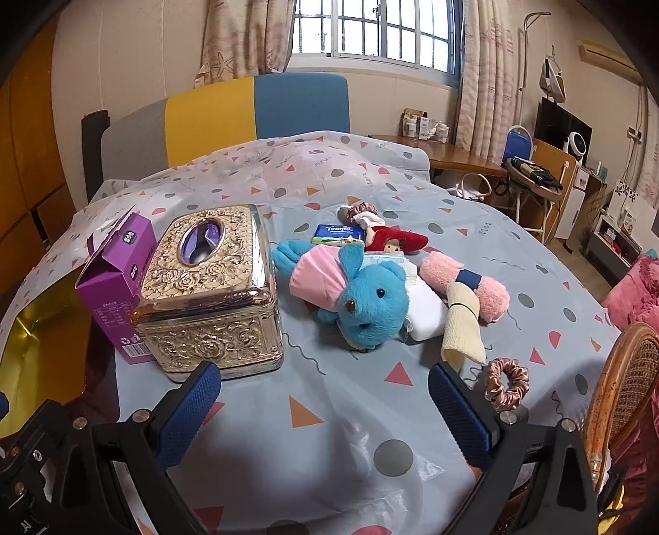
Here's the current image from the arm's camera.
- Depth reading at the point at x=516, y=347 in inches?
- 9.2 inches
- The point at x=244, y=221 or the point at x=153, y=133, farther from camera?
- The point at x=153, y=133
- What's the camera depth reading for the point at x=297, y=315 in inches?
- 10.9 inches
- Which sits further from the lens, the point at x=375, y=128 or the point at x=459, y=172?
- The point at x=375, y=128
